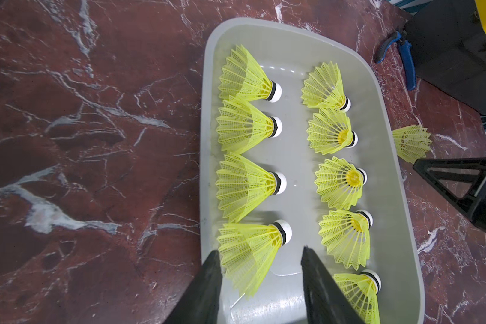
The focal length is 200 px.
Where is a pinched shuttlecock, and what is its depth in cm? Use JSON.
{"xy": [251, 243], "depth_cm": 17.7}
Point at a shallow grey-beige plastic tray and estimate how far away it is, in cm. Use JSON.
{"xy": [289, 49], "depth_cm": 27.7}
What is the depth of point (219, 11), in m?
0.29
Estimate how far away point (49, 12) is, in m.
0.21
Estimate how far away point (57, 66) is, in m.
0.20
